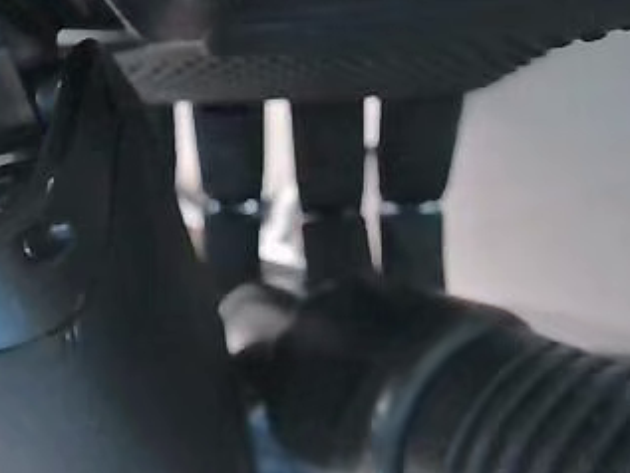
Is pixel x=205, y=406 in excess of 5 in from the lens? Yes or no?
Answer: No
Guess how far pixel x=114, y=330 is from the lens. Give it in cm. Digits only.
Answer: 6.6
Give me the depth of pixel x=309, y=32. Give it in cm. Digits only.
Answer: 7.2
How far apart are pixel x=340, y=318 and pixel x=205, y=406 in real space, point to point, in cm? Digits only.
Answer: 2.6
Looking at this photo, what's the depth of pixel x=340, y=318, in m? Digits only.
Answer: 0.095
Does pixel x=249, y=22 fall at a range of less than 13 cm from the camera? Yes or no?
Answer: Yes
